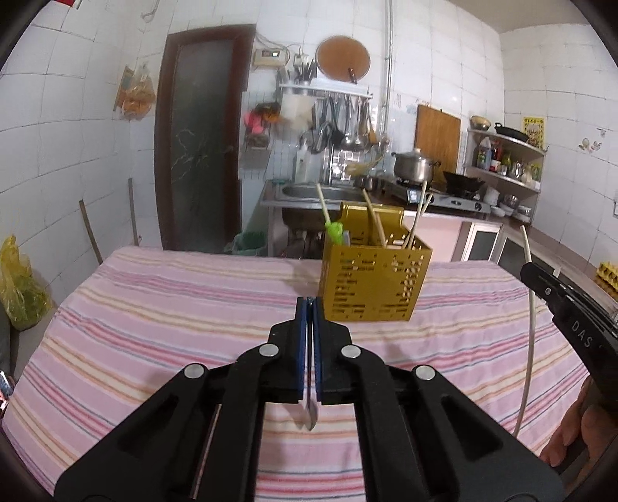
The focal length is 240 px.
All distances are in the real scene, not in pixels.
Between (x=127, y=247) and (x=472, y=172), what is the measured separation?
227.5 centimetres

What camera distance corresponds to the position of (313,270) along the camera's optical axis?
1.590 feet

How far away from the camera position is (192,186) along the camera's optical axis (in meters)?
1.492

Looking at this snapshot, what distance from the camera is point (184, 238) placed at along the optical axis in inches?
64.34

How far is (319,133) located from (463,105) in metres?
1.311

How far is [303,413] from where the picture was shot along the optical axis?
0.208 metres

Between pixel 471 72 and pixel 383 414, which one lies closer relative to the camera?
pixel 383 414

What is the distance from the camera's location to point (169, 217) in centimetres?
154.6

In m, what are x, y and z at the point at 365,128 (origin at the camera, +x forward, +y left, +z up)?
(1.391, -0.368, 0.763)

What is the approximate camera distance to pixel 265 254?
1297mm

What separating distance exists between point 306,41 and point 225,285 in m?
1.601

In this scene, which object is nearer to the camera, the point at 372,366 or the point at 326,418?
the point at 372,366

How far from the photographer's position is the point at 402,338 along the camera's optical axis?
0.321m

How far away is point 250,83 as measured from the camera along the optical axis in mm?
1236

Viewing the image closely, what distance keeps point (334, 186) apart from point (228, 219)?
2.493ft

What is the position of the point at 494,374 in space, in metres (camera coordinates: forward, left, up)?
(0.233, -0.273, -0.189)

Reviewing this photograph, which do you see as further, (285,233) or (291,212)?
(285,233)

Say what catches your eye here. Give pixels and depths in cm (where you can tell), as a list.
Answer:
- metal spoon (309, 417): 20.4 cm
- pink striped cloth (155, 309): 31.4 cm
- yellow bag (19, 286)
- dark door (201, 147): 139.0 cm
- chopstick (531, 328)
- yellow perforated utensil holder (371, 286): 33.3 cm
